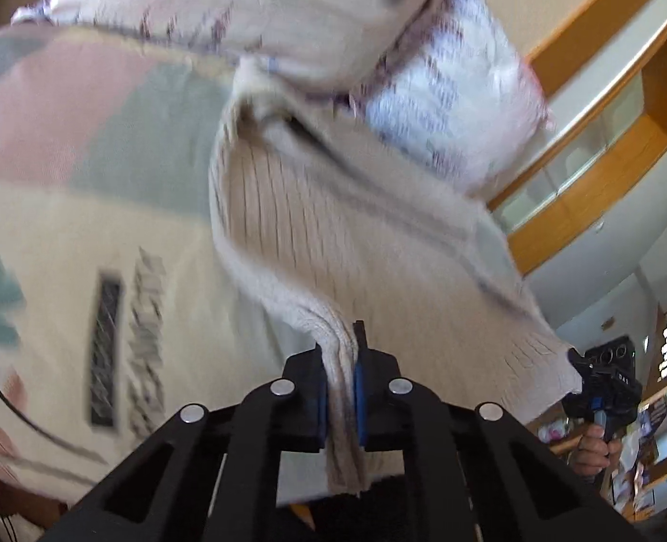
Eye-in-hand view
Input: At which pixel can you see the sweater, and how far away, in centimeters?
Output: 343,252, 22.8 centimeters
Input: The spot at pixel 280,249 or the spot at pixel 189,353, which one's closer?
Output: The spot at pixel 189,353
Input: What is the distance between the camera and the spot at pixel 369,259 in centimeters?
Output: About 24.4 centimeters
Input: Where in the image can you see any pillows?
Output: 295,8
